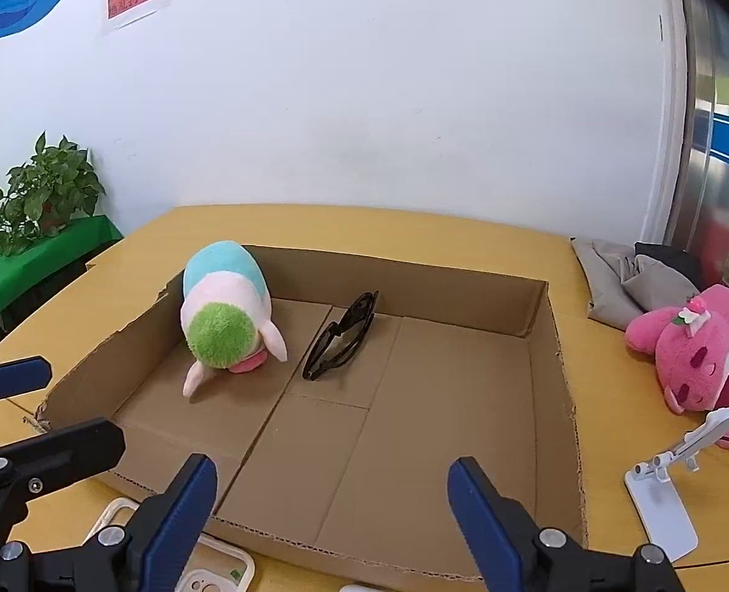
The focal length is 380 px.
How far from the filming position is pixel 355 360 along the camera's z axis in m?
0.407

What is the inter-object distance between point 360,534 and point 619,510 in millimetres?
239

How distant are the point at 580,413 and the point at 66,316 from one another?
2.547 ft

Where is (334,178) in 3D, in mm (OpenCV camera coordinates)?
(-67, -283, 871)

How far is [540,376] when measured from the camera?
1.151 ft

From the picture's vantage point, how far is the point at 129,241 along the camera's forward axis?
794 millimetres

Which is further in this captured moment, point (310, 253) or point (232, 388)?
point (310, 253)

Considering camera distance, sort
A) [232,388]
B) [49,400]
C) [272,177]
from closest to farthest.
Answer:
[49,400]
[232,388]
[272,177]

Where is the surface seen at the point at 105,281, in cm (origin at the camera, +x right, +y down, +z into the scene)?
(-49.9, -4.8, 60.8)

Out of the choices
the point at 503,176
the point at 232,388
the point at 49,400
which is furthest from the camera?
the point at 503,176

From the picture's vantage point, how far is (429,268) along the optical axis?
435 millimetres

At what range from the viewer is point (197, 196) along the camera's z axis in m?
0.970

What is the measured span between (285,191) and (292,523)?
814mm

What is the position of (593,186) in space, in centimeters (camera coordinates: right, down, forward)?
(52.4, -27.0, 72.1)

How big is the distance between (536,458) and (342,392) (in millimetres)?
201

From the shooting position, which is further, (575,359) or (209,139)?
(209,139)

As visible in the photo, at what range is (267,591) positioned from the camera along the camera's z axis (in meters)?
0.195

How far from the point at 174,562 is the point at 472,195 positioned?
0.860 m

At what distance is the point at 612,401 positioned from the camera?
35.7 cm

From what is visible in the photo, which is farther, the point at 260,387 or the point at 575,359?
the point at 575,359

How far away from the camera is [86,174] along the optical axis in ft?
3.108

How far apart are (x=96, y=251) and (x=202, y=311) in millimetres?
1072

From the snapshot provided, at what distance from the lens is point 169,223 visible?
2.852 feet
